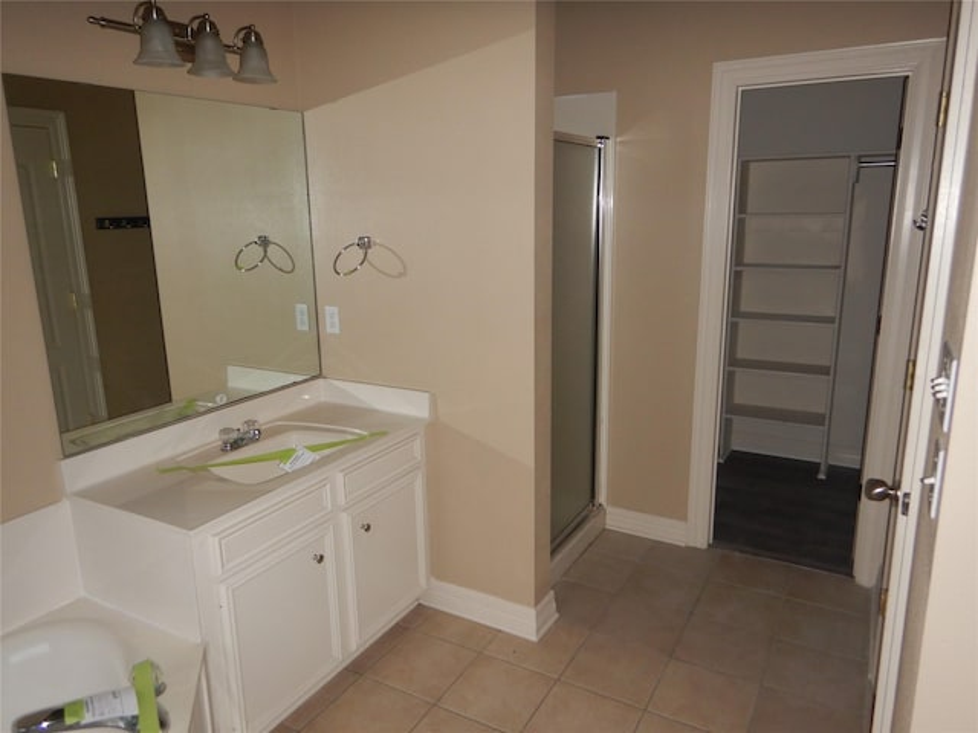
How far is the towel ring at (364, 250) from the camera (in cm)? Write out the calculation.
Opposite edges: (333, 271), (374, 242)
Real span ≈ 19.4 cm
Apparent span = √((374 - 333)² + (271 - 242)²) = 50 px
Focal length ≈ 700 px
Distance from the camera = focal length × real span / apparent span = 700 × 19.4 / 50 = 271.6 cm
